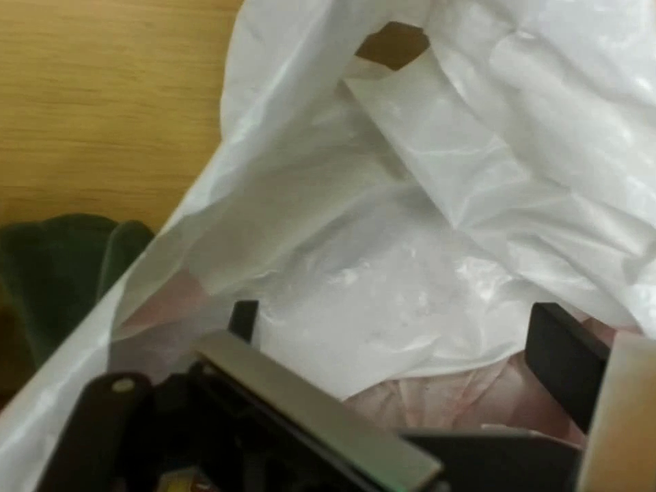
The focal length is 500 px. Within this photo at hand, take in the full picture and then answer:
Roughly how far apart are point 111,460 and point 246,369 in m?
0.031

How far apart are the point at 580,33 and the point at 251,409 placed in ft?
0.575

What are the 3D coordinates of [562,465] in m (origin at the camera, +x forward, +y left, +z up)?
(0.089, -0.040, -0.038)

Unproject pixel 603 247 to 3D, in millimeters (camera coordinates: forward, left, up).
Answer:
(206, -110, 0)

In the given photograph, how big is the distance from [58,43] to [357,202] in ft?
0.476

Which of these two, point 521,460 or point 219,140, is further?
point 219,140

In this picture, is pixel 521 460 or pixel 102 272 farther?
pixel 102 272

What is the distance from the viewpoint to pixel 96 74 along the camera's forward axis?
0.689 ft

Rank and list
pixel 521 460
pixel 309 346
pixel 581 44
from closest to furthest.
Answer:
pixel 521 460
pixel 581 44
pixel 309 346

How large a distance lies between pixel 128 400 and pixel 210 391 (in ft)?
0.052

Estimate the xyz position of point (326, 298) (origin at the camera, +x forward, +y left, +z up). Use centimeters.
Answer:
(23.7, 0.1, -2.5)

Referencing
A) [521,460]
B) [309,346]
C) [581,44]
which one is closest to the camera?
[521,460]

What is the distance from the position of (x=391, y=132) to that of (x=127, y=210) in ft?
0.403

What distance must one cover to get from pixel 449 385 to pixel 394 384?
0.092 feet

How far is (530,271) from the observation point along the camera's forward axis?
228 mm

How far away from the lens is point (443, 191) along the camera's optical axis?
22.3 centimetres

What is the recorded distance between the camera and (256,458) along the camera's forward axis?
91mm

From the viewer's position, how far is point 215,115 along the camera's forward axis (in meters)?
0.223

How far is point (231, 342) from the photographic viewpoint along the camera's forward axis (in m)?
0.113

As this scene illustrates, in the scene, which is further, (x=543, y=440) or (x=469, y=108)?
(x=469, y=108)

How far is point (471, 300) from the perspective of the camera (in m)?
0.244

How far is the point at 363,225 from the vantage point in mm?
235

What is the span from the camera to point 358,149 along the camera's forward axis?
230 millimetres
